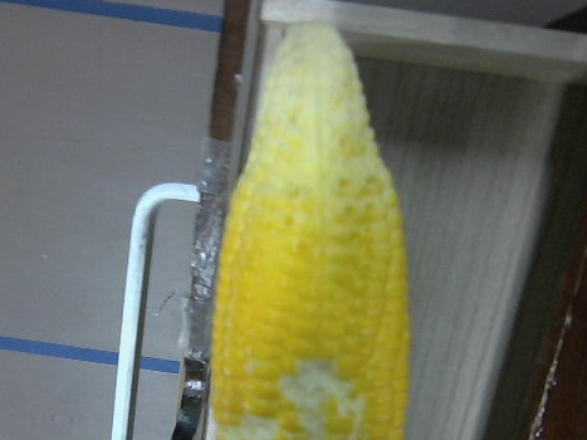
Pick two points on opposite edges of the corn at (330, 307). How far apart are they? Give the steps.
Physical size: about 4.2 cm
Endpoints: (216, 304), (408, 310)
Size in the image = sqrt((408 - 216)^2 + (310 - 304)^2) = 192 px
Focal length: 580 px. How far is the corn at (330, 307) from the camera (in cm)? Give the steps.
Distance = focal length * physical size / size in the image = 580 * 4.2 / 192 = 12.7 cm
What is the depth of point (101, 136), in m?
0.39
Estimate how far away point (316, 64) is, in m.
0.12
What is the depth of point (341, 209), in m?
0.12
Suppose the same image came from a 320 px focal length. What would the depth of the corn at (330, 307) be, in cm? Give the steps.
Distance = focal length * physical size / size in the image = 320 * 4.2 / 192 = 7.0 cm
